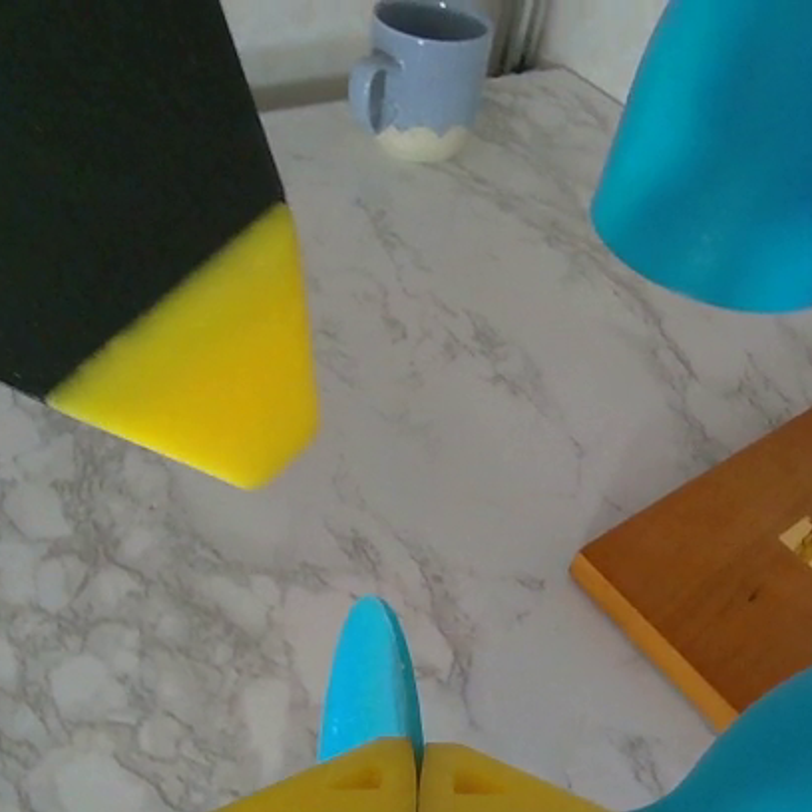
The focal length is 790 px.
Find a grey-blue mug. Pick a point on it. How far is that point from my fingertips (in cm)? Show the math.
Where the fingertips would meet: pixel (416, 786), depth ~ 9.3 cm
Grey-blue mug: pixel (422, 68), depth ~ 54.6 cm
Ahead = object depth - fingertip depth = 54.6 - 9.3 = 45.3 cm
Right of the fingertips ~ 0.7 cm
Down from the fingertips ~ -32.8 cm
Straight-line distance = sqrt(ahead**2 + right**2 + down**2) = sqrt(45.3**2 + 0.7**2 + (-32.8)**2) = 55.9 cm
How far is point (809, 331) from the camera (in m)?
0.534
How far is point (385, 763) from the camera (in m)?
0.084
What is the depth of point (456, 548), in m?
0.375
